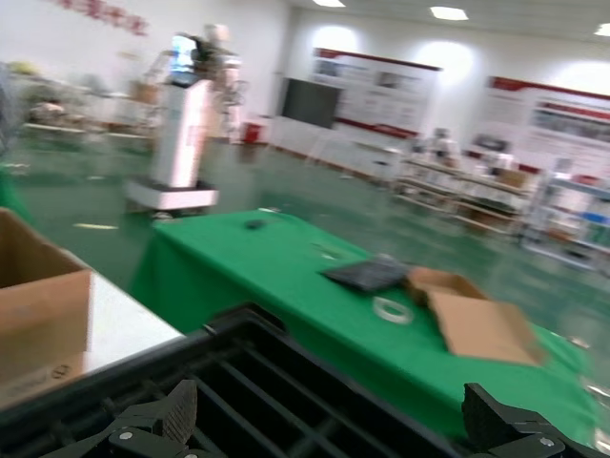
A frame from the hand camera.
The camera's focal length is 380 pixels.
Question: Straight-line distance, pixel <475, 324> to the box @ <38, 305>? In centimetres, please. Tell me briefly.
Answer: Roughly 93 centimeters.

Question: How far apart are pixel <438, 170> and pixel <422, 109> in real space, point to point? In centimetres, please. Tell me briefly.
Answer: Straight line: 151 centimeters.

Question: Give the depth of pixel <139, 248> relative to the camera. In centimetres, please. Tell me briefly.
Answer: About 267 centimeters from the camera.

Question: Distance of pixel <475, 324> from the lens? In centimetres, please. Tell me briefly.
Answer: It's about 96 centimeters away.

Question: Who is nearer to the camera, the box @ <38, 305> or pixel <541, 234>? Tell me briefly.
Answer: It's the box @ <38, 305>.

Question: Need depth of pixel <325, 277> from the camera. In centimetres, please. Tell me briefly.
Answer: The camera is 108 centimeters from pixel <325, 277>.

